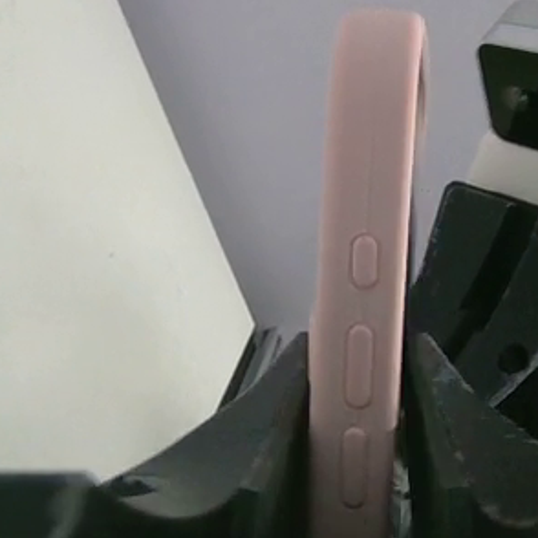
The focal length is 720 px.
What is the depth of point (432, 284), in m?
0.23
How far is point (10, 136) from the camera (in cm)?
44.5
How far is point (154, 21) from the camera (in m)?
0.75
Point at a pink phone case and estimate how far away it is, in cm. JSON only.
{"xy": [377, 64], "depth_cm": 10.4}
